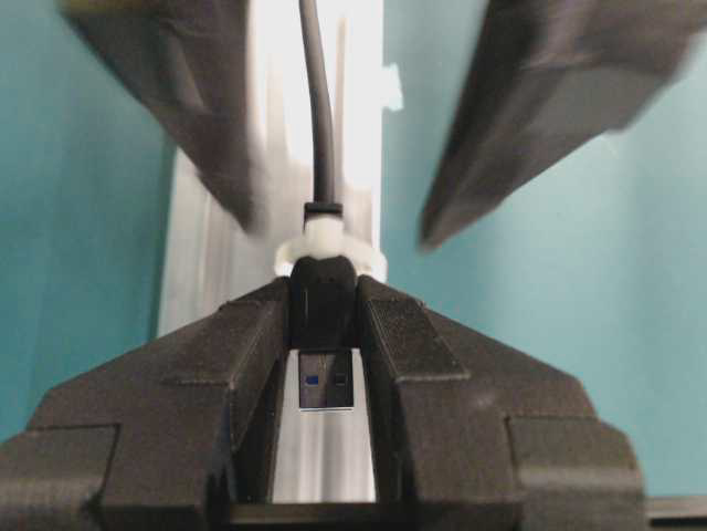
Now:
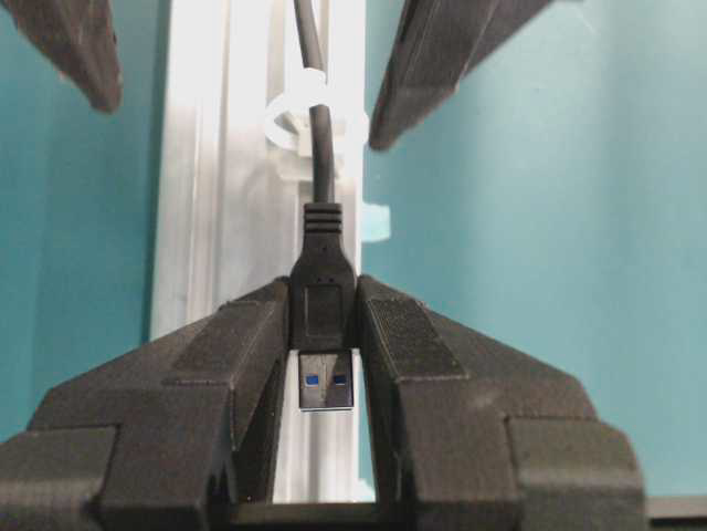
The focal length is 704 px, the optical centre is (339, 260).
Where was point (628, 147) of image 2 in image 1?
[658, 276]
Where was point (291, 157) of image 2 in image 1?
hidden
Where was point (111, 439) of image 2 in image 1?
on the gripper
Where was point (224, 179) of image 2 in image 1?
hidden
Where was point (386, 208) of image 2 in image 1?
hidden
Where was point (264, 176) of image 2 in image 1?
hidden
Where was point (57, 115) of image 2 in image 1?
[51, 239]
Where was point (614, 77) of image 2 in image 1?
[641, 202]
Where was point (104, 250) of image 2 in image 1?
hidden
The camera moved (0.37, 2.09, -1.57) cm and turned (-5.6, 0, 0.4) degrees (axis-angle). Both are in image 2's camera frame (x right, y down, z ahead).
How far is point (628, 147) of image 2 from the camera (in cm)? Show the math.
Same point in image 1: (658, 276)
Lens distortion: small
With the camera's turn undone = (658, 276) rotated by (5.6, 0, -0.4) degrees = (659, 205)
Shift in y = 205 - 147 = 58 px
Pixels from centre = 205 - 260 = -55 px
Depth = (focal length * move down - pixels from centre * move ahead) / shift = (704 * 2.09 - (-55) * (-1.57)) / 58 = (1471.36 - 86.35) / 58 = 1385.01 / 58 = 23.9 cm
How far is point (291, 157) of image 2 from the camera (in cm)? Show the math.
Same point in image 1: hidden, so can't triangulate
Depth by eye ≈ 20.8 cm
